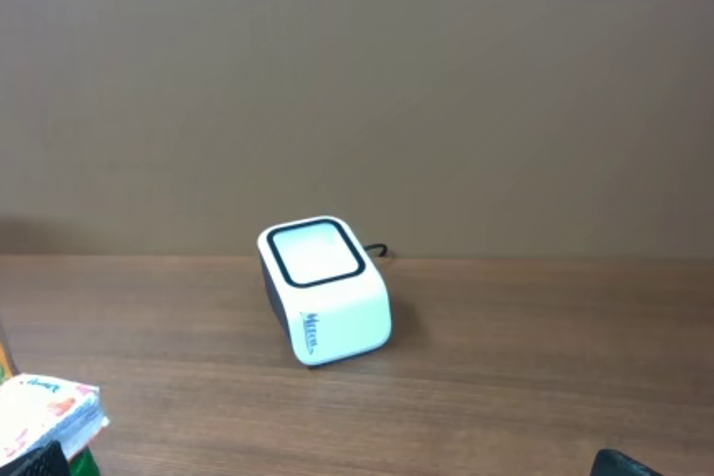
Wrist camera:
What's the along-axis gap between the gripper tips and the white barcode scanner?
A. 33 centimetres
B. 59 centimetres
A
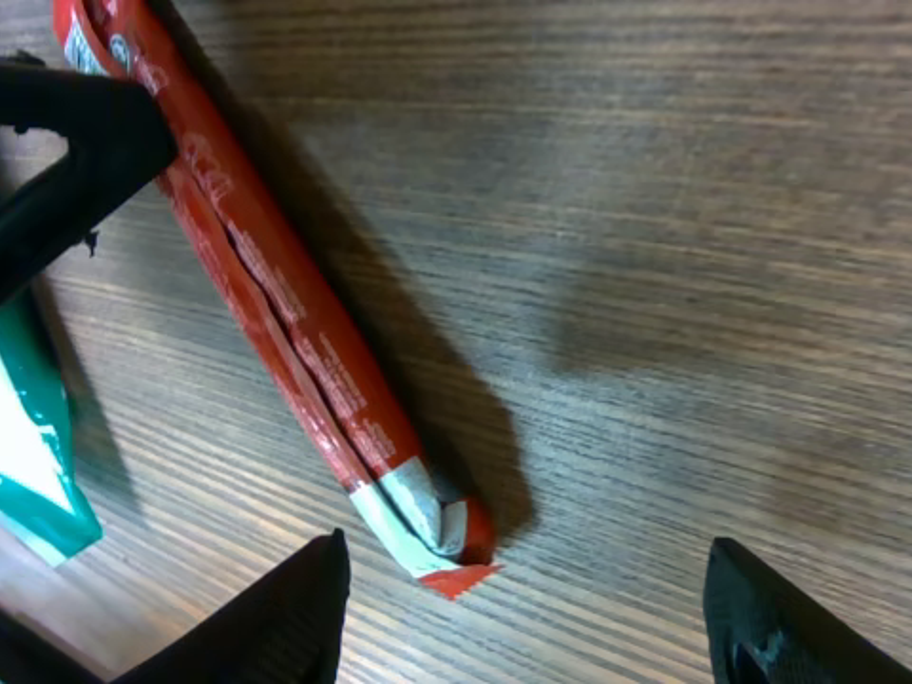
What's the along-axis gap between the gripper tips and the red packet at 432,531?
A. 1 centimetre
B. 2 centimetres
B
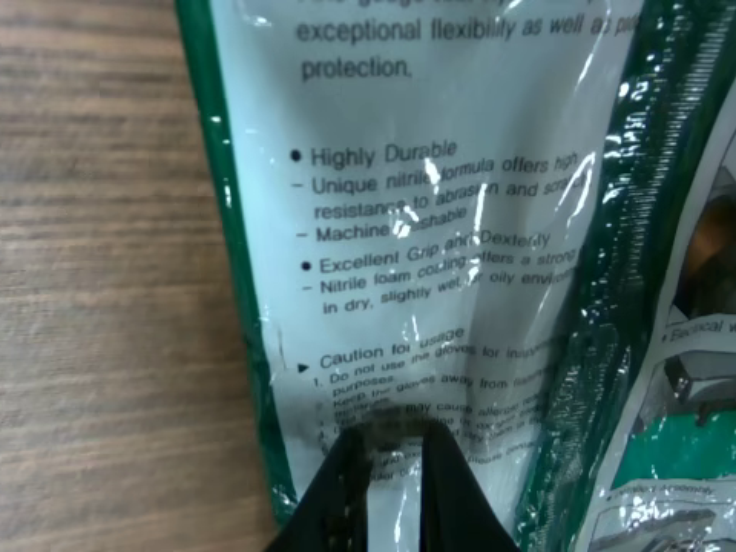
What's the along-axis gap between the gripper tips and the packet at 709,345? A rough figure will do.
1 centimetre.
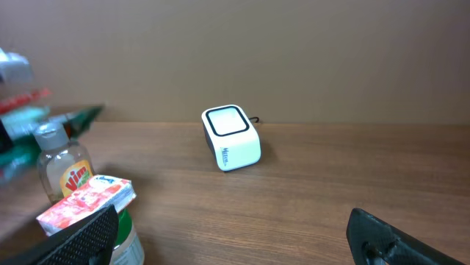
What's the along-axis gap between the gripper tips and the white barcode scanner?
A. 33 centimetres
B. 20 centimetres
A
